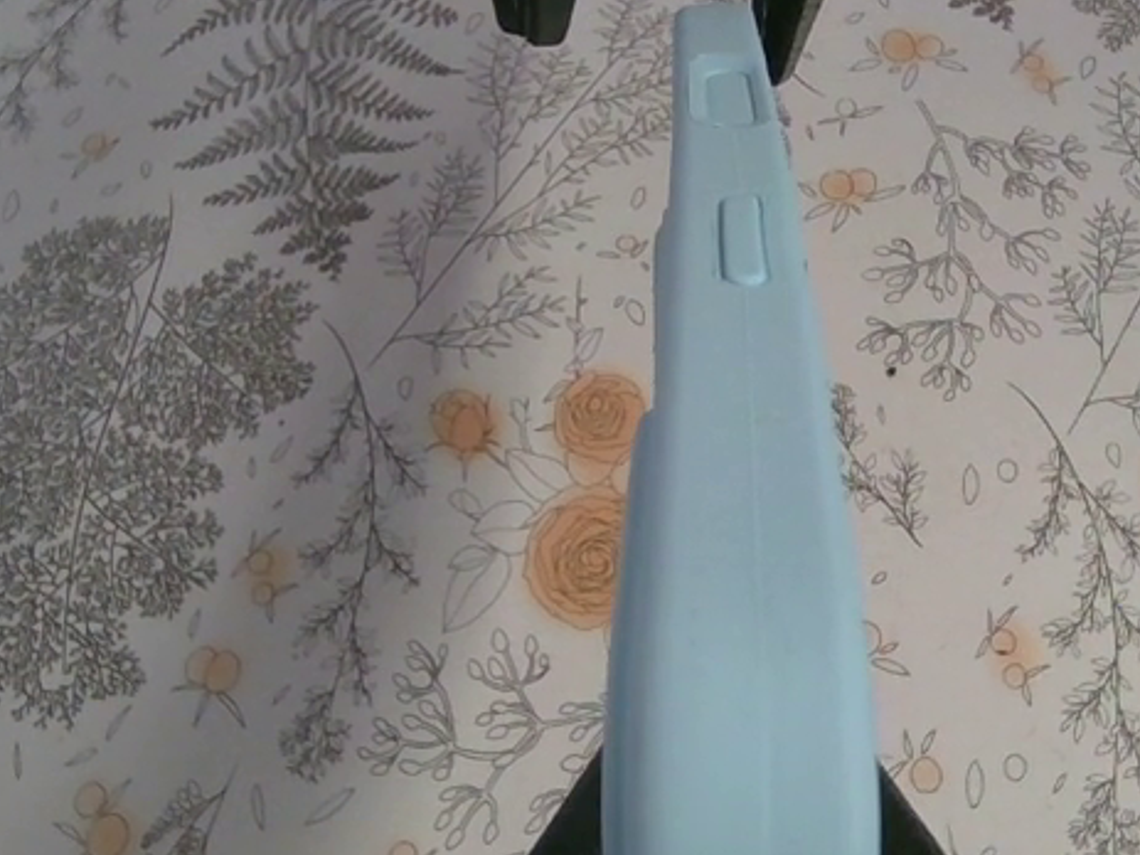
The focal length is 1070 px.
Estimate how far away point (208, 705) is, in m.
0.28
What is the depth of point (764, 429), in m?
0.08
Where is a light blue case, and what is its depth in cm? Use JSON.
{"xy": [742, 838], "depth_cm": 6.1}
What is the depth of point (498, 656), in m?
0.28
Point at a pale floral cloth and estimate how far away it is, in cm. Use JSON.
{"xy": [161, 232], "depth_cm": 33.3}
